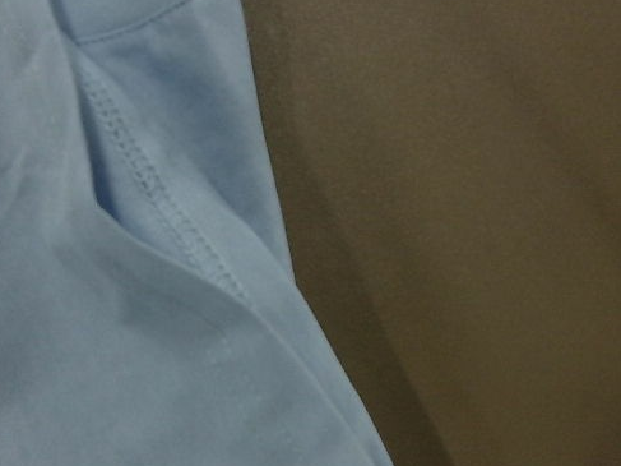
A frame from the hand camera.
- How far back from the lens is pixel (190, 9) (mm)? A rough figure will do.
- 159 mm.
- Can you tell how far pixel (191, 416) is from the camera (mm)? A rough figure will do.
- 152 mm.
- Camera-to-pixel (561, 68) range (mm)? A rough figure will do.
- 153 mm.
